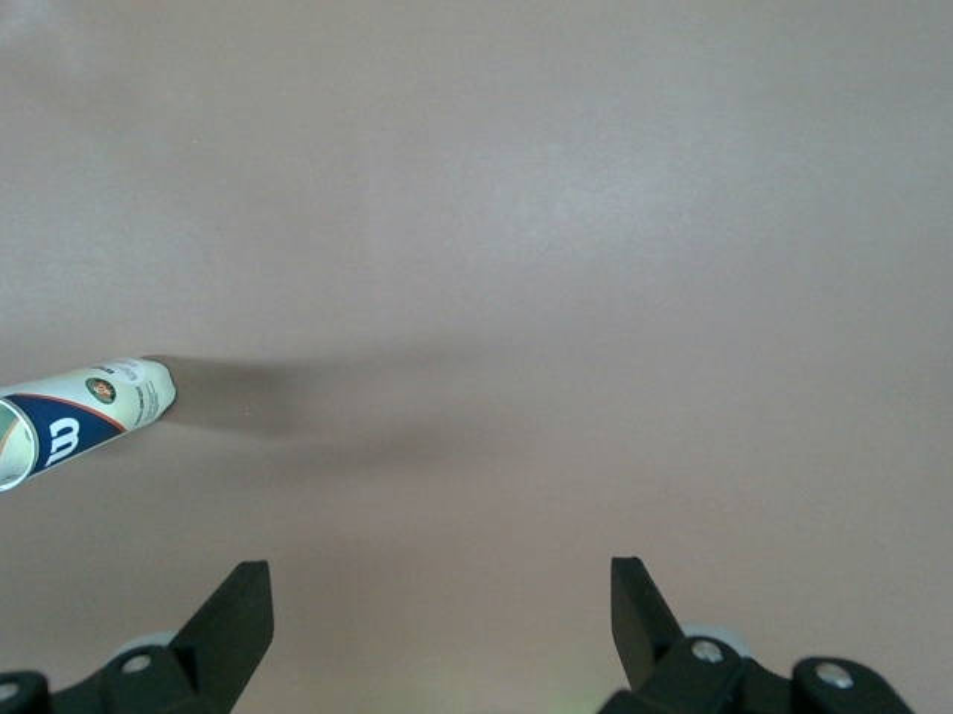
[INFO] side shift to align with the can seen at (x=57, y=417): Left 0.323 m
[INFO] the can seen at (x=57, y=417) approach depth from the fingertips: 0.293 m
